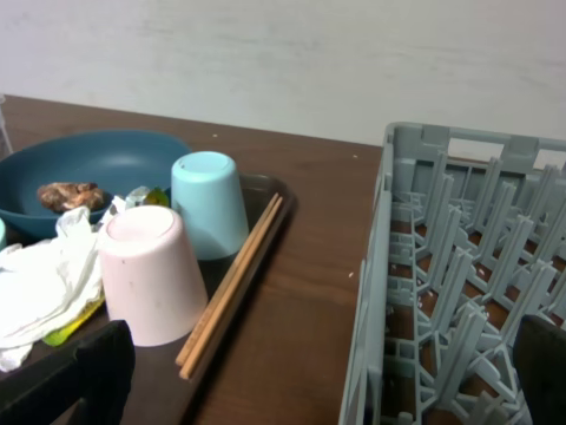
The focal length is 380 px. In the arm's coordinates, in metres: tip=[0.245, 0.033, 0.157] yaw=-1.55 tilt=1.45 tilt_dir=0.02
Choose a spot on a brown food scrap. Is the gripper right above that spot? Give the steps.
Brown food scrap: pixel (63, 196)
Where the gripper would land: below the picture
Gap right in the picture ≈ -0.266 m
Gap up in the picture ≈ 0.279 m
Picture right, in the arm's axes = (cos(yaw), sin(yaw)) = (cos(-1.55), sin(-1.55)) = (0.021, -1.000)
Picture up, in the arm's axes = (-sin(yaw), cos(yaw)) = (1.000, 0.021)
Move = gap right · picture right + gap up · picture up = -0.266 · (0.021, -1.000) + 0.279 · (1.000, 0.021) = (0.273, 0.272) m
Target = tip + move = (0.245, 0.033) + (0.273, 0.272) = (0.518, 0.305) m
Length of the move = √(0.273² + 0.272²) = 0.385 m
Lined up (within 0.02 m)? 0.385 ≥ 0.02, so no
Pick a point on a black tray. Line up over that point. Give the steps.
Black tray: pixel (160, 397)
Where the gripper would land: below the picture
Gap right in the picture ≈ -0.100 m
Gap up in the picture ≈ 0.085 m
Picture right, in the arm's axes = (cos(yaw), sin(yaw)) = (cos(-1.55), sin(-1.55)) = (0.021, -1.000)
Picture up, in the arm's axes = (-sin(yaw), cos(yaw)) = (1.000, 0.021)
Move = gap right · picture right + gap up · picture up = -0.100 · (0.021, -1.000) + 0.085 · (1.000, 0.021) = (0.083, 0.102) m
Target = tip + move = (0.245, 0.033) + (0.083, 0.102) = (0.328, 0.135) m
Length of the move = √(0.083² + 0.102²) = 0.132 m
Lined up already (within 0.02 m)? 0.132 ≥ 0.02, so no
